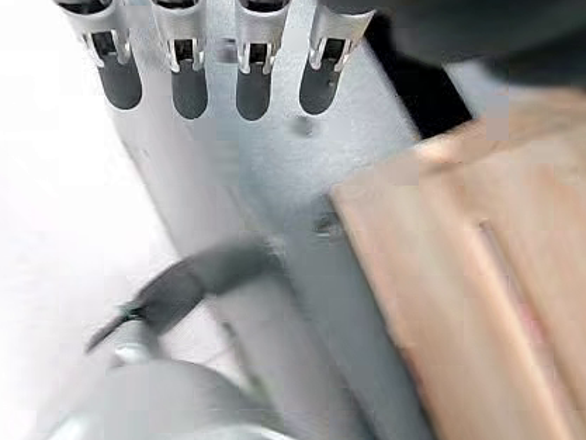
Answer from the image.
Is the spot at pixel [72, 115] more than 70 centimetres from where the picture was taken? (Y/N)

N

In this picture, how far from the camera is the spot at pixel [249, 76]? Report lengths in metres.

~0.156 metres

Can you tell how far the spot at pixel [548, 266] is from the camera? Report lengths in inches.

~8.1 inches

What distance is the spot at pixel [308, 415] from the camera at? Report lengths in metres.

~0.290 metres

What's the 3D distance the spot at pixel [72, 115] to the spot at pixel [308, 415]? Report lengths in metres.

~0.498 metres

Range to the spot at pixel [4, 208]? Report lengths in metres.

~0.523 metres

